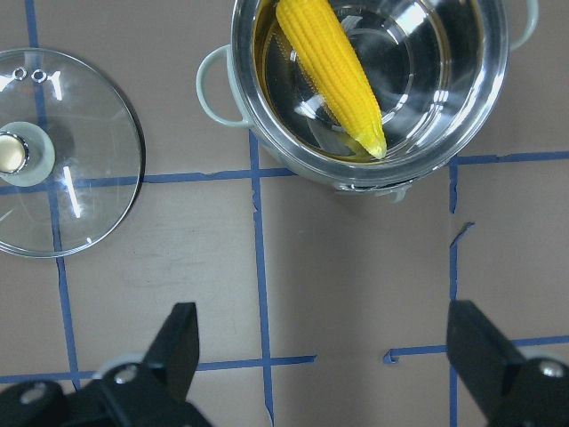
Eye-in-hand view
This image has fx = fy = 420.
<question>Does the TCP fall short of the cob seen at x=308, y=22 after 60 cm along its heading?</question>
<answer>no</answer>
